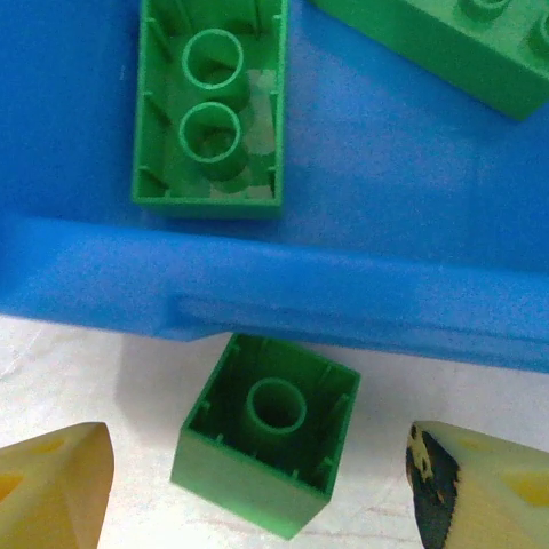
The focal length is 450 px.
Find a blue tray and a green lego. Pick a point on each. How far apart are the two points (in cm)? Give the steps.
Blue tray: at (447, 229), depth ≈ 11.1 cm
Green lego: at (264, 428), depth ≈ 9.1 cm
Difference across the image ≈ 6.3 cm
Depth difference = 11.1 - 9.1 = 2.0 cm
Straight-line distance = sqrt(difference across the image^2 + depth difference^2) = sqrt(6.3^2 + 2.0^2) = 6.6 cm
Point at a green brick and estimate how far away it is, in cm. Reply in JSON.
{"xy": [511, 52], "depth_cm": 9.3}
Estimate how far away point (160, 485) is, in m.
0.118
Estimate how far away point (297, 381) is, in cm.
11.0
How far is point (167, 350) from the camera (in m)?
0.119
